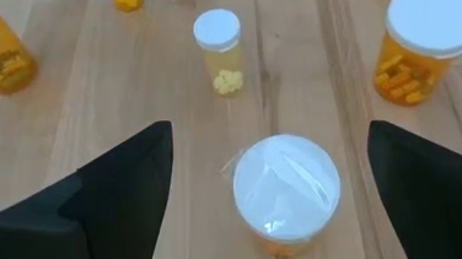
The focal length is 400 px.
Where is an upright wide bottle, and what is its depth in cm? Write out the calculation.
Location: (285, 190)
Edges: (247, 148), (325, 226)
Size in pixels = √((325 − 247)² + (226 − 148)²) = 110 px
Real size ≈ 4.5 cm
Depth = focal length × real size ÷ size in pixels = 400 × 4.5 ÷ 110 = 16.4 cm
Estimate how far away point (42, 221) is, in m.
0.06
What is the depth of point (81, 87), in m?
0.28
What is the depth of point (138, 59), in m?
0.29
